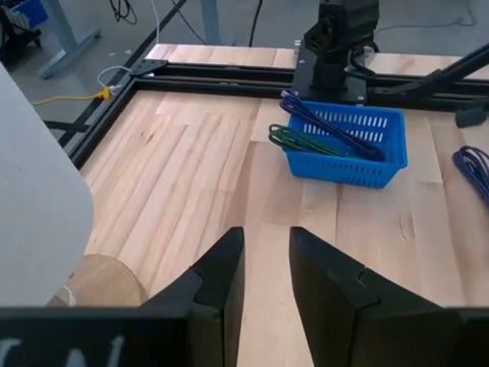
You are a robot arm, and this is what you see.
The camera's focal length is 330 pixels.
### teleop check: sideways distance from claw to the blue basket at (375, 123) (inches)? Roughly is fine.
right: 7 in

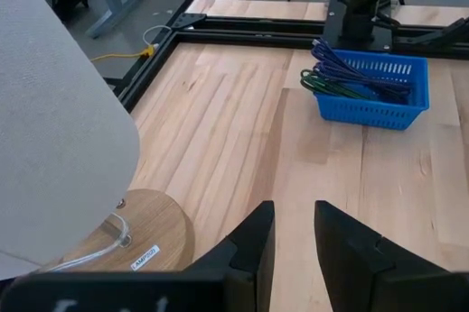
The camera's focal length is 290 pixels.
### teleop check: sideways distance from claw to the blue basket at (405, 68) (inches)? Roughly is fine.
right: 8 in

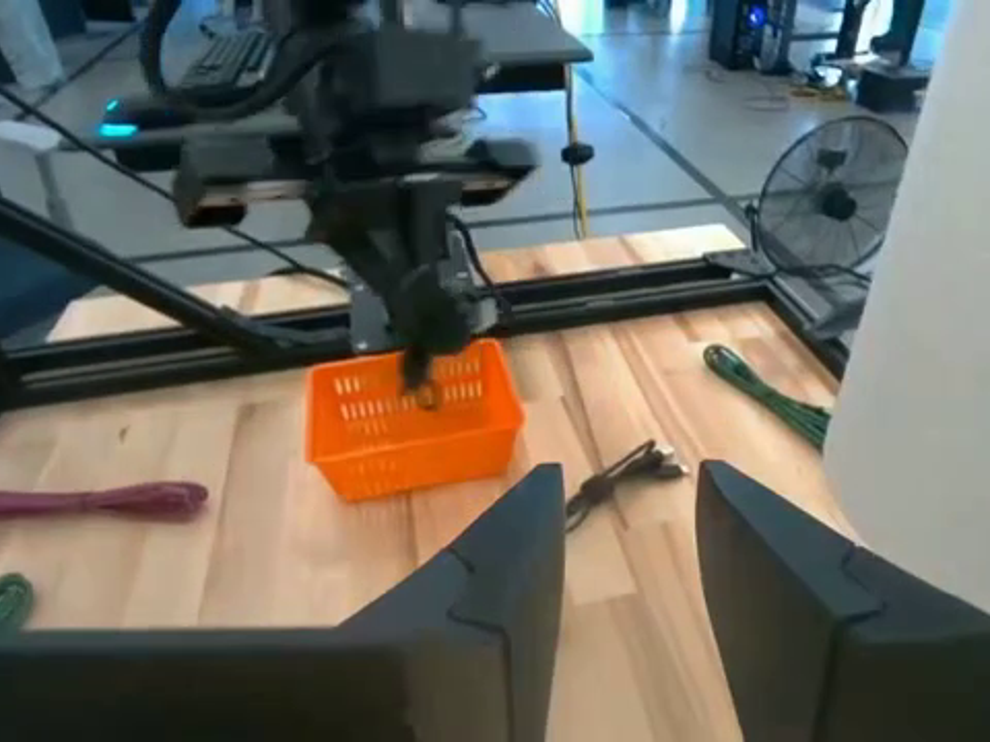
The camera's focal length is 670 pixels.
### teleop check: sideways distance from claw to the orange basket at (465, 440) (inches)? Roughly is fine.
left: 3 in

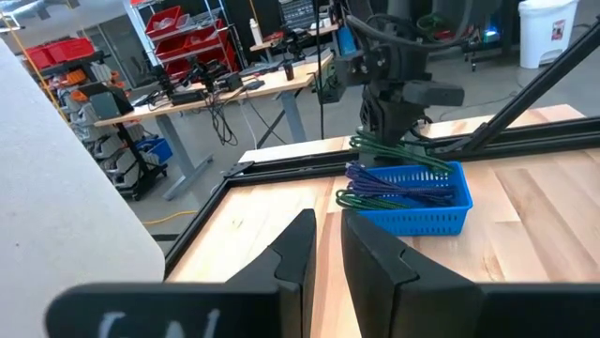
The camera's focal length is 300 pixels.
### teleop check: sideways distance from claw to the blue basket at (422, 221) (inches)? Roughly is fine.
right: 6 in

